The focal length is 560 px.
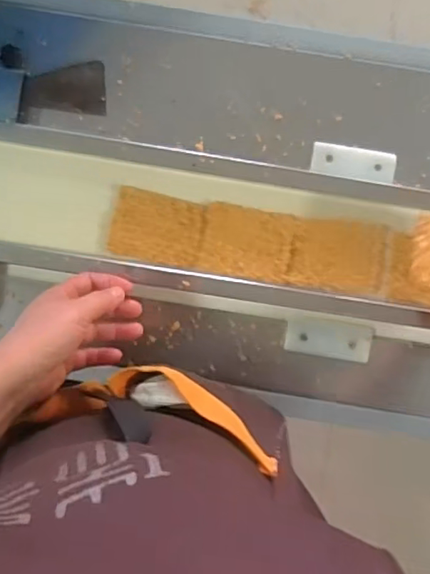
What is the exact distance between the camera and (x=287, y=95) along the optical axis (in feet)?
1.848

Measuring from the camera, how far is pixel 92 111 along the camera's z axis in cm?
55.0

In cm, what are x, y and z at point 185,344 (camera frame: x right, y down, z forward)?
(-3.1, 5.6, 58.0)

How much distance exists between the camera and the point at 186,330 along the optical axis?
579 millimetres

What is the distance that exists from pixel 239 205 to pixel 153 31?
7.65 inches

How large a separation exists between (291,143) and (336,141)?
0.151 ft

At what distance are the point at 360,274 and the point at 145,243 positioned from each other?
0.713ft

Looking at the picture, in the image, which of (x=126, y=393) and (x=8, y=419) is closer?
(x=8, y=419)

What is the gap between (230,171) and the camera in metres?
0.551

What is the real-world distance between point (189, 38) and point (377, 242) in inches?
10.95

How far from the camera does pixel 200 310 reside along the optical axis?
1.897 ft

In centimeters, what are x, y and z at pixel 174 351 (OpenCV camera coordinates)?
(-4.2, 6.4, 57.9)

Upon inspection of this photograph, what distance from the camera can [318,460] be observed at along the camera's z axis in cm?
133.8

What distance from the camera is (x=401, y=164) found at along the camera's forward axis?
23.00 inches

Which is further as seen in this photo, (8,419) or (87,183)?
(87,183)

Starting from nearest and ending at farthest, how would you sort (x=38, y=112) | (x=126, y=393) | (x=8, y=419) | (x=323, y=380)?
(x=8, y=419), (x=126, y=393), (x=38, y=112), (x=323, y=380)

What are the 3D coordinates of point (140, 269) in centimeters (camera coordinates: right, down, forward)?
(-7.5, -1.9, 55.9)

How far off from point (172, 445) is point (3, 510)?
149mm

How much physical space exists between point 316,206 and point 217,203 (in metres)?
0.098

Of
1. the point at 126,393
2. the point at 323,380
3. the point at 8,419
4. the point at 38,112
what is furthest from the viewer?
the point at 323,380

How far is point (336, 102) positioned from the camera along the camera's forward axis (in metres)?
0.568

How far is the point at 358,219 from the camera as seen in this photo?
0.572m
